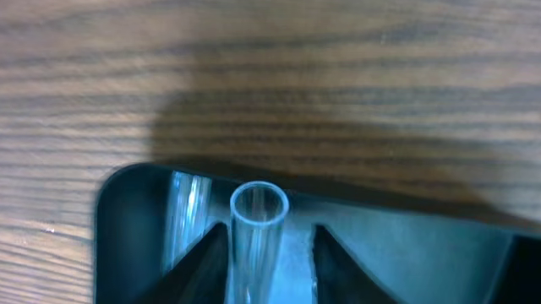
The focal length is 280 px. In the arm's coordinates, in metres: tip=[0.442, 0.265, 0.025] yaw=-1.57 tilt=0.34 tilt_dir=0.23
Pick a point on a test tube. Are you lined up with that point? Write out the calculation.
Test tube: pixel (259, 210)
Going straight down, the gripper lands at: (276, 205)
Offset right in the image ≈ -0.008 m
Offset up in the image ≈ -0.002 m
Image right, in the arm's axes = (cos(yaw), sin(yaw)) = (cos(-1.57), sin(-1.57)) = (0.001, -1.000)
Image up, in the arm's axes = (-sin(yaw), cos(yaw)) = (1.000, 0.001)
Move = offset right × image right + offset up × image up = -0.008 × (0.001, -1.000) + (-0.002) × (1.000, 0.001) = (-0.002, 0.008) m
Goal = tip + move = (0.442, 0.265) + (-0.002, 0.008) = (0.440, 0.273) m
Distance to move = √((-0.002)² + 0.008²) = 0.008 m
Lined up (within 0.02 m)? 0.008 < 0.02, so yes
